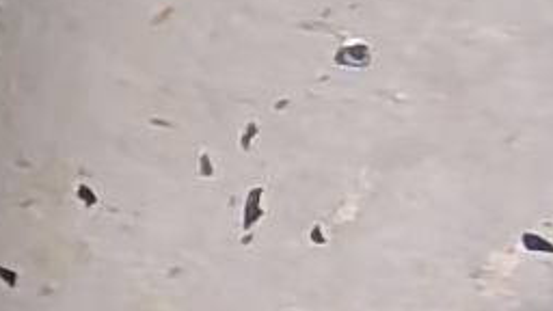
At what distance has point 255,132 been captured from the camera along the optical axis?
988 mm

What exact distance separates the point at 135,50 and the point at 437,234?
0.939ft

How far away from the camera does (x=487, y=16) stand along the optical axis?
3.159 feet

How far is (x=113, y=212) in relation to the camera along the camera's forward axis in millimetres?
1013

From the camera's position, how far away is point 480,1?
96.2 centimetres

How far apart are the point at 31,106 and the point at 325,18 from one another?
0.251 m

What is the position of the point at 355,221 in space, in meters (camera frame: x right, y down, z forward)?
(0.064, 0.053, 0.998)

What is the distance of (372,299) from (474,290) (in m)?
0.083

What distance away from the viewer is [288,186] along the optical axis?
0.993 m

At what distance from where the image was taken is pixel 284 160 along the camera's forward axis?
0.989 metres

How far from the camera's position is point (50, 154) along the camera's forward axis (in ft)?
3.348

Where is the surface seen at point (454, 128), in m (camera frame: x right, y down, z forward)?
(0.143, -0.021, 0.981)

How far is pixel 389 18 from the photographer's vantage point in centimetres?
97.1

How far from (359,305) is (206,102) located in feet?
0.672

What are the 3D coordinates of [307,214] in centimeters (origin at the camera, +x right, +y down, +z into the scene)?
(2.5, 4.8, 99.5)

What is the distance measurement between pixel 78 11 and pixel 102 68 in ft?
0.161

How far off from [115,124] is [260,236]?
149 mm

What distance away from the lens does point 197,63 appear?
99.5 centimetres
